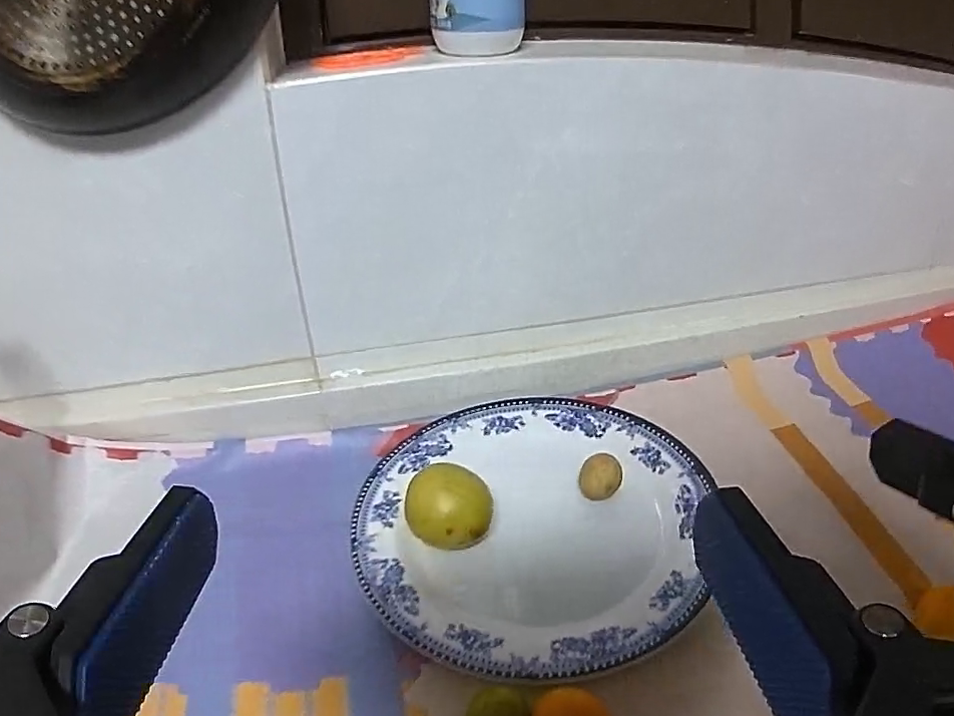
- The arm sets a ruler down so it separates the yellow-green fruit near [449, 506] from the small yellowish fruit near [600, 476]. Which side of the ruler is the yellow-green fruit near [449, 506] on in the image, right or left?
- left
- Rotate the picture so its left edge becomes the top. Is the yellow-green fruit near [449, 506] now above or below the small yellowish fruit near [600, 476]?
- above
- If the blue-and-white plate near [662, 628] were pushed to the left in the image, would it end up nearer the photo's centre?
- yes
